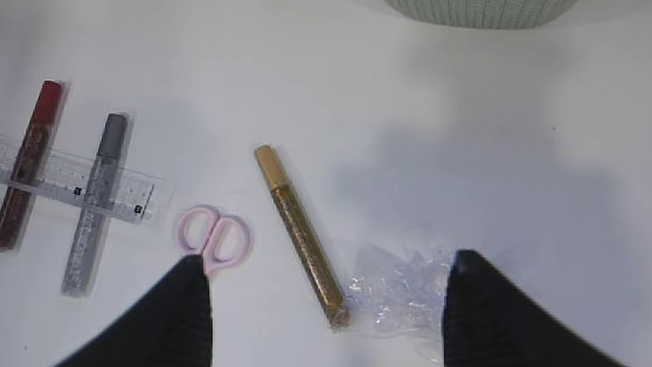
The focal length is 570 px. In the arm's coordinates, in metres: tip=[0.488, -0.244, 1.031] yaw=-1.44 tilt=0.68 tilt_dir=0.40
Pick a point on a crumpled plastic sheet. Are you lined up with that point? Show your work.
Crumpled plastic sheet: at (402, 293)
Going straight down, the gripper lands at: (399, 273)
Offset right in the image ≈ 0.001 m
Offset up in the image ≈ -0.012 m
Image right, in the arm's axes = (cos(yaw), sin(yaw)) = (cos(-1.44), sin(-1.44)) = (0.130, -0.991)
Image up, in the arm's axes = (-sin(yaw), cos(yaw)) = (0.991, 0.130)
Move = offset right · image right + offset up · image up = 0.001 · (0.130, -0.991) + (-0.012) · (0.991, 0.130) = (-0.012, -0.003) m
Goal = tip + move = (0.488, -0.244) + (-0.012, -0.003) = (0.476, -0.247) m
Distance to move = √((-0.012)² + (-0.003)²) = 0.012 m
Lined up (within 0.02 m)? 0.012 < 0.02, so yes
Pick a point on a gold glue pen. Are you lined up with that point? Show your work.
Gold glue pen: at (299, 236)
Going straight down, the gripper lands at: (399, 273)
Offset right in the image ≈ -0.061 m
Offset up in the image ≈ 0.023 m
Image right, in the arm's axes = (cos(yaw), sin(yaw)) = (cos(-1.44), sin(-1.44)) = (0.130, -0.991)
Image up, in the arm's axes = (-sin(yaw), cos(yaw)) = (0.991, 0.130)
Move = offset right · image right + offset up · image up = -0.061 · (0.130, -0.991) + 0.023 · (0.991, 0.130) = (0.015, 0.063) m
Goal = tip + move = (0.488, -0.244) + (0.015, 0.063) = (0.503, -0.181) m
Distance to move = √(0.015² + 0.063²) = 0.065 m
Lined up (within 0.02 m)? 0.065 ≥ 0.02, so no
